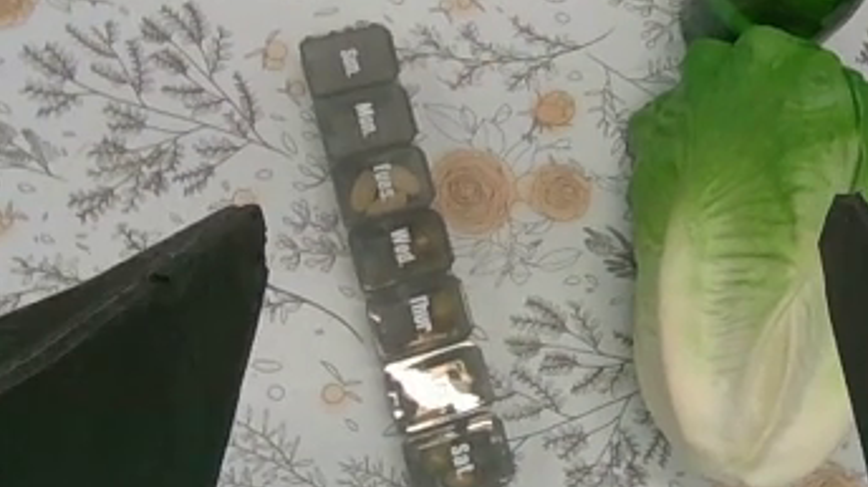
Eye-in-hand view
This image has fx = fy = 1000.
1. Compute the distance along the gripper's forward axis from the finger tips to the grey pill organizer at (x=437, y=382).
~0.085 m.
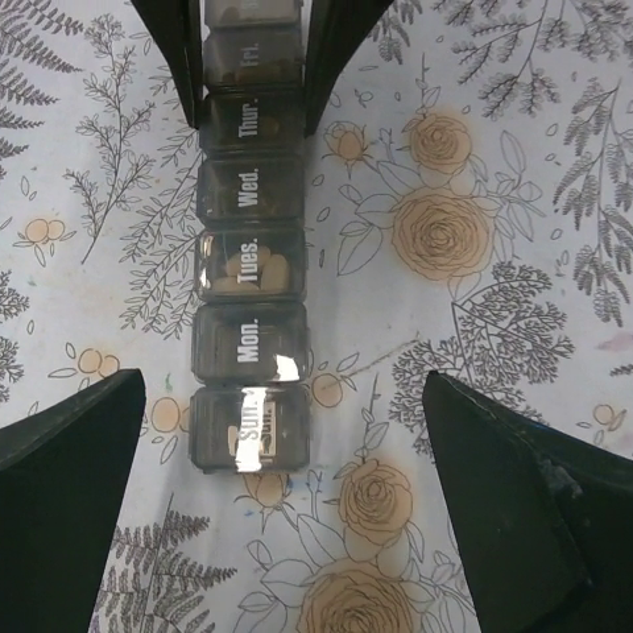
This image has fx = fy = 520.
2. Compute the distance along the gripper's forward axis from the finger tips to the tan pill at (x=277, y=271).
~0.049 m.
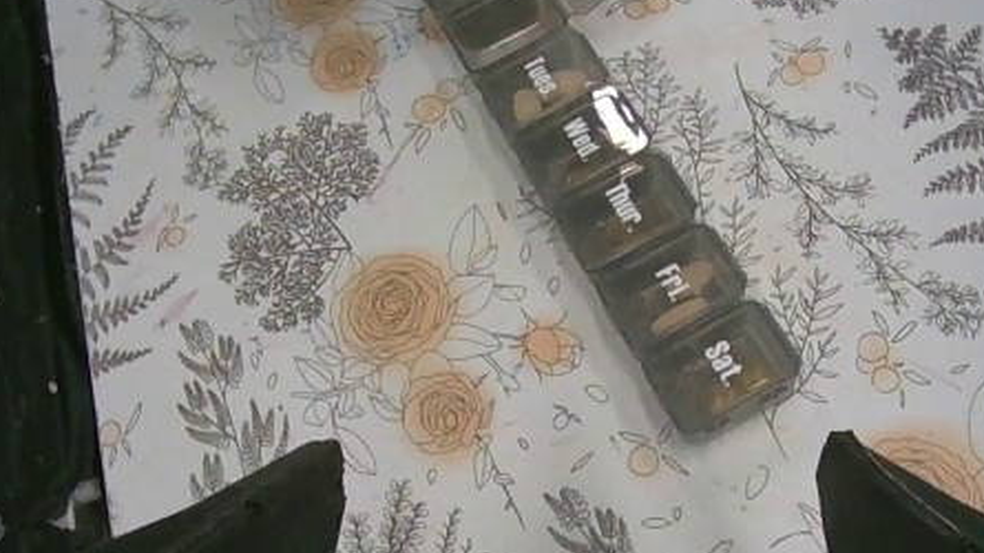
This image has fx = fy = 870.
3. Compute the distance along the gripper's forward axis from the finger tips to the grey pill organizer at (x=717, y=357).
~0.074 m.
